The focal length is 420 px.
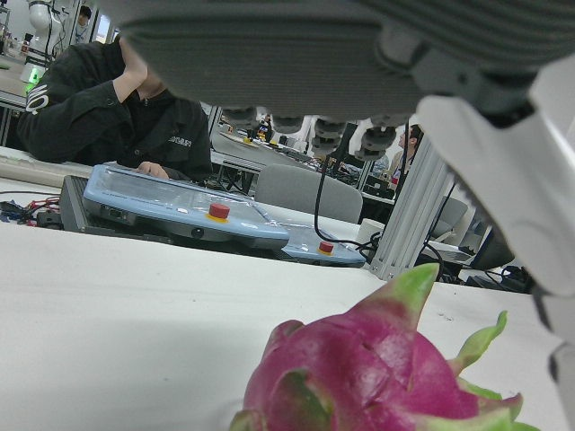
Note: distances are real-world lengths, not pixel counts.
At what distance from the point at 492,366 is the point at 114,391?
40.6 cm

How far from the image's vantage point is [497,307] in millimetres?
730

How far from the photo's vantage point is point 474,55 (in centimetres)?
6.9

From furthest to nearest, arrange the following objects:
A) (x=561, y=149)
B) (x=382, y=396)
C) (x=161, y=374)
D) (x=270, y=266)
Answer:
1. (x=270, y=266)
2. (x=161, y=374)
3. (x=382, y=396)
4. (x=561, y=149)

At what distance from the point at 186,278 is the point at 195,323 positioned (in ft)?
0.265

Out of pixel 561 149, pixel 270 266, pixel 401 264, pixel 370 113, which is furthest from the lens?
pixel 401 264

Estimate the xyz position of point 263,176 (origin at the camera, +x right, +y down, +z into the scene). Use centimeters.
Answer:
(-8.5, -12.6, 140.1)

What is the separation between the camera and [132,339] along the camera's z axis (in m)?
0.293

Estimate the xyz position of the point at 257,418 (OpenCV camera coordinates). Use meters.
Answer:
(-0.013, 0.084, 0.171)

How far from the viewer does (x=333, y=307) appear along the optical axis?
1.554 feet

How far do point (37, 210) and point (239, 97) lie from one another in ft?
2.182

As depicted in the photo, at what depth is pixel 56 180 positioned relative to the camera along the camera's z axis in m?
0.802

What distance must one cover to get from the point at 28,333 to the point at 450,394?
250 mm

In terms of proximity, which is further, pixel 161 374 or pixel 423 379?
pixel 161 374

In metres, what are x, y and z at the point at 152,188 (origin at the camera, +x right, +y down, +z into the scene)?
(-0.211, -0.040, 0.642)

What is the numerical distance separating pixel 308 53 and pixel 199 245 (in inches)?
20.22

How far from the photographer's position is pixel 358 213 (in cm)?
151.0

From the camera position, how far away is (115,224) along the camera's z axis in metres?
0.535

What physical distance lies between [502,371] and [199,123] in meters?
1.035

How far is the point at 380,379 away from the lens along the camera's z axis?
17.0 centimetres

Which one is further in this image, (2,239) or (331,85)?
(2,239)

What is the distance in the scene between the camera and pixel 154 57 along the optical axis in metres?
0.089

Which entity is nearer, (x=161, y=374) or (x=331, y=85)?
(x=331, y=85)
